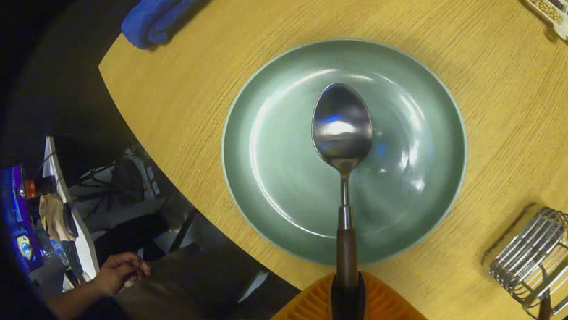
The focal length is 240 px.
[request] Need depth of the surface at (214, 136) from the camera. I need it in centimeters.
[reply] 25.5 centimeters from the camera.
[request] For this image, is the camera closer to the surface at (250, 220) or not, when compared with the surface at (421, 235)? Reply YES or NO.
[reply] NO
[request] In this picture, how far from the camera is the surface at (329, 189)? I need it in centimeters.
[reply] It's about 20.7 centimeters away.
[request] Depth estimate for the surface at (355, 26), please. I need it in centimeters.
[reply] About 19.4 centimeters.
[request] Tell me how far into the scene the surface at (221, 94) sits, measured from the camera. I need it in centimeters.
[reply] That's 24.9 centimeters.
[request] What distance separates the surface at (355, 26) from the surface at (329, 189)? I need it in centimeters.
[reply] Looks like 18.6 centimeters.
